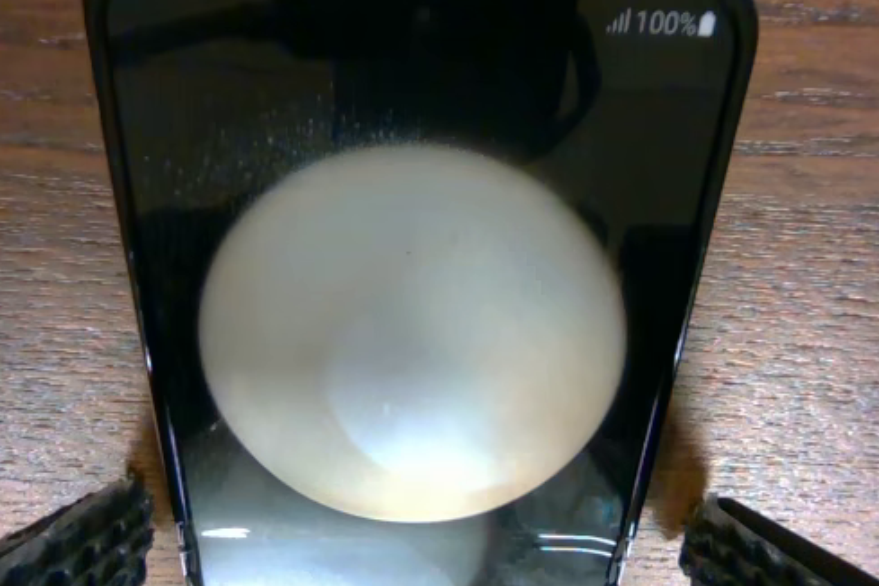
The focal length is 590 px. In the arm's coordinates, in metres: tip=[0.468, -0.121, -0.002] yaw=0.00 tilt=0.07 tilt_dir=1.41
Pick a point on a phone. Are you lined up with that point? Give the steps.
Phone: pixel (579, 83)
Going straight down, the gripper lands at: (424, 523)
Gap right in the image ≈ 0.017 m
Gap up in the image ≈ 0.067 m
Image right, in the arm's axes = (cos(yaw), sin(yaw)) = (cos(0.00), sin(0.00)) = (1.000, 0.000)
Image up, in the arm's axes = (-sin(yaw), cos(yaw)) = (0.000, 1.000)
Move = gap right × image right + gap up × image up = 0.017 × (1.000, 0.000) + 0.067 × (0.000, 1.000) = (0.017, 0.067) m
New position = tip + move = (0.468, -0.121) + (0.017, 0.067) = (0.485, -0.054) m
Distance to move = √(0.017² + 0.067²) = 0.069 m
Lined up (within 0.02 m)? 0.069 ≥ 0.02, so no
